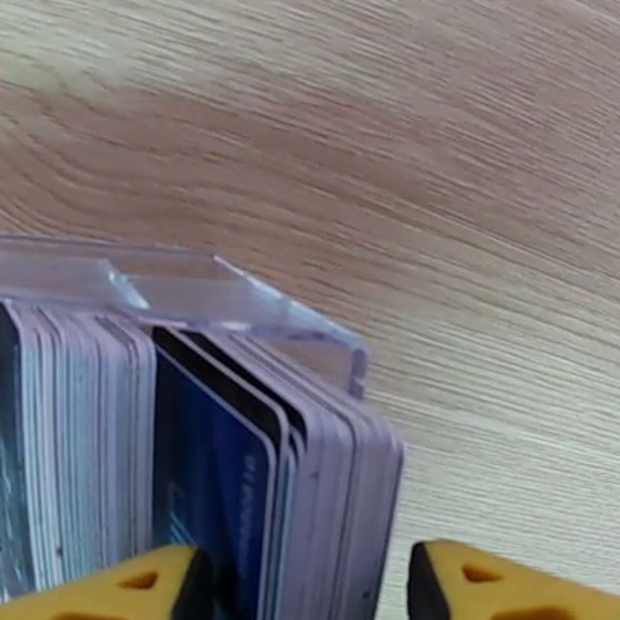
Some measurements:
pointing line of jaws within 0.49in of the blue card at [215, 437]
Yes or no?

No

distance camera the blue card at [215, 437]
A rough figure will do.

Approximately 3in

